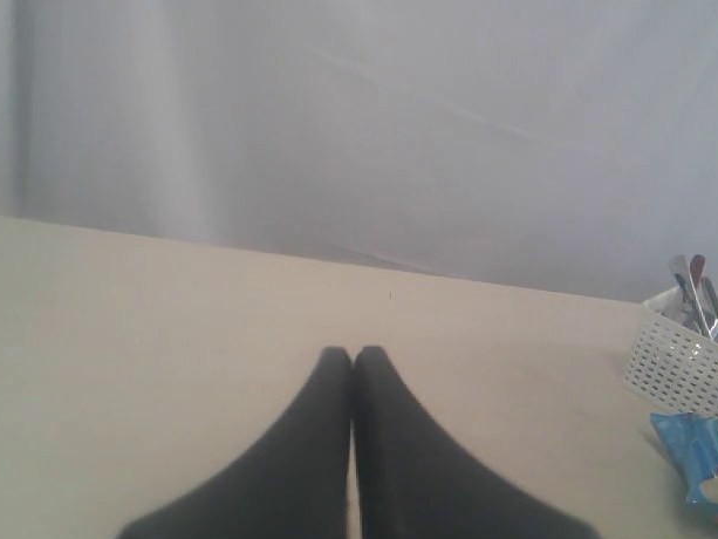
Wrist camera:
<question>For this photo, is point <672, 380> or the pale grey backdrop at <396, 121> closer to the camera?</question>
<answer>Point <672, 380>.</answer>
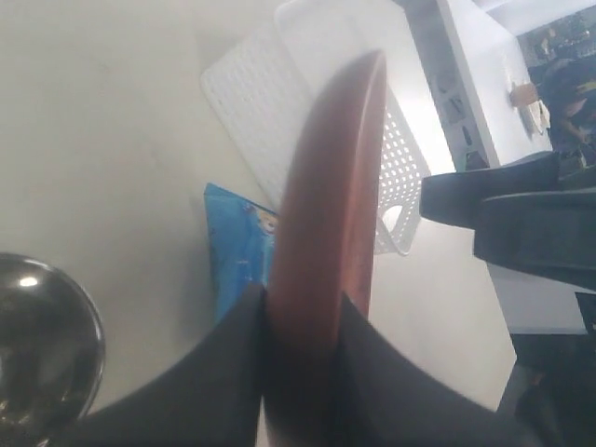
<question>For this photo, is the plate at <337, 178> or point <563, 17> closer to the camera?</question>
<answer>The plate at <337, 178>.</answer>
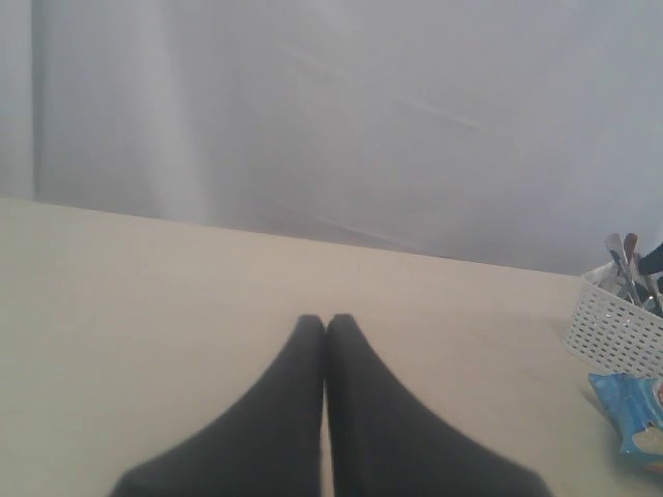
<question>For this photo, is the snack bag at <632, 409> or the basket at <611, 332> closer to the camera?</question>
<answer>The snack bag.</answer>
